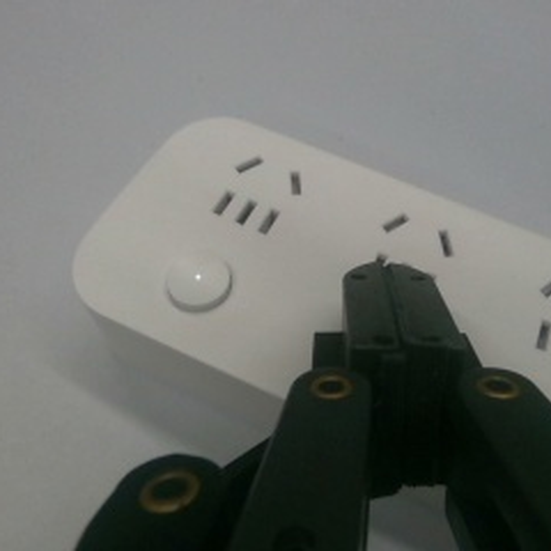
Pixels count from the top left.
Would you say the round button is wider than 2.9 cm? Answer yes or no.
No
